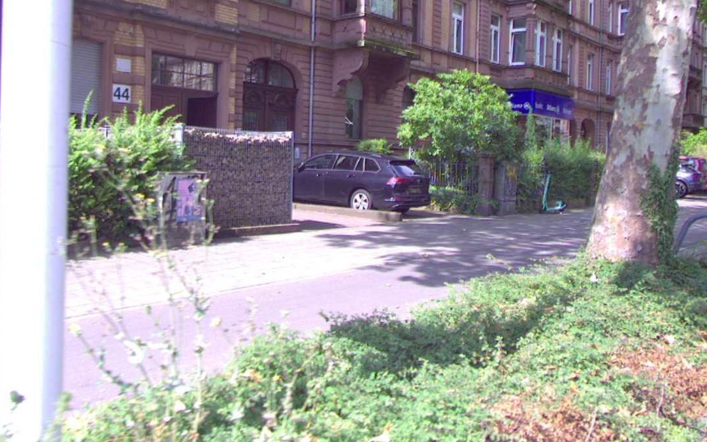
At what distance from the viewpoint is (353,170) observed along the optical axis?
15451 millimetres

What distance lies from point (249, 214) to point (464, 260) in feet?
12.2

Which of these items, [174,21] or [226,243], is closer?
[226,243]

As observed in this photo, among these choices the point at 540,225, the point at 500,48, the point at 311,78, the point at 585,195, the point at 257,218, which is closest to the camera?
the point at 257,218

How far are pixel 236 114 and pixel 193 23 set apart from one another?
9.32 ft

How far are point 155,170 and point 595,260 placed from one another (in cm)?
573

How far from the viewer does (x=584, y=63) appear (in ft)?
125

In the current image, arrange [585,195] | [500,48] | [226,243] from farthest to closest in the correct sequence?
1. [500,48]
2. [585,195]
3. [226,243]

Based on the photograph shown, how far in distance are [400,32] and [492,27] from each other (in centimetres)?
924

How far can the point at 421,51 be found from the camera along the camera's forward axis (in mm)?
24908

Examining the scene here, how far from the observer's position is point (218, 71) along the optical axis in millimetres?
17258

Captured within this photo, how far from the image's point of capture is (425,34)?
25.0 metres

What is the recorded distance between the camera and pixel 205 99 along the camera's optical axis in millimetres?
17606

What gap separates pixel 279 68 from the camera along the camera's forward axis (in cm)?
2056

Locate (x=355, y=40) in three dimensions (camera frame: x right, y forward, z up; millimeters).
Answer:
(57, 19642, 5315)

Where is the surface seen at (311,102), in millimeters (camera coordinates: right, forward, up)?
(-1321, 20046, 3558)

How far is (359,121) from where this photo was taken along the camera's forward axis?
2259cm

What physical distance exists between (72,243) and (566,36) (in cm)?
2974

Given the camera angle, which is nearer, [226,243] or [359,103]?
[226,243]

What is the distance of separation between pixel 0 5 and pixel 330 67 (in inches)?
412

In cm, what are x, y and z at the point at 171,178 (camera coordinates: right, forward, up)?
(-256, 894, 56)

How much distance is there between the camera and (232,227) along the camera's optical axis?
10.5 meters

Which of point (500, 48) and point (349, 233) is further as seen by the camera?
point (500, 48)
